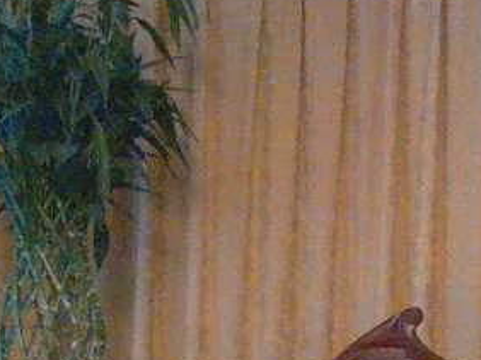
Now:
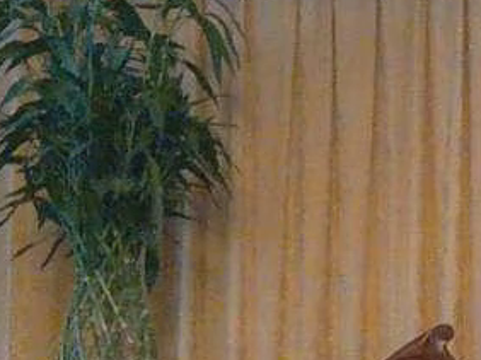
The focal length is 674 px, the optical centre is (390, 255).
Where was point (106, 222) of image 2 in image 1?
[48, 192]
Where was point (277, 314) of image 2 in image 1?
[239, 294]
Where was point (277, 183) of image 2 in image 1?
[241, 155]
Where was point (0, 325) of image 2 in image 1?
out of view
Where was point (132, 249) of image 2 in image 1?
[77, 222]
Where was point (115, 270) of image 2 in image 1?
[58, 244]
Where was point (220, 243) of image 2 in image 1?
[179, 217]
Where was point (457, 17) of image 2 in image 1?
out of view
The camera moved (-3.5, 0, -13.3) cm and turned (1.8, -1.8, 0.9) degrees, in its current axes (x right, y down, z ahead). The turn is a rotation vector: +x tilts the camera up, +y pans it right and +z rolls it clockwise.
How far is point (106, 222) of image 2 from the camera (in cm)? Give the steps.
Match in image 1: (48, 192)
Lens distortion: small
Without the rotation = (48, 192) rotated by (-1.8, 1.8, -0.9) degrees = (74, 219)
Parallax in x = 74 - 106 = -32 px
Pixels from centre = 74 - 390 = -316 px
Depth = (focal length * move right - pixels from centre * move ahead) / parallax = (674 * (-3.5) - (-316) * (-13.3)) / (-32) = (-2359 - 4202.8) / (-32) = -6561.8 / (-32) = 205.1 cm
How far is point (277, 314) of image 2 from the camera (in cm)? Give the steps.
Match in image 1: (239, 294)
Lens distortion: small
Without the rotation = (239, 294) rotated by (-1.8, 1.8, -0.9) degrees = (262, 317)
Parallax in x = 262 - 277 = -15 px
Pixels from centre = 262 - 390 = -128 px
Depth = (focal length * move right - pixels from centre * move ahead) / parallax = (674 * (-3.5) - (-128) * (-13.3)) / (-15) = (-2359 - 1702.4) / (-15) = -4061.4 / (-15) = 270.8 cm
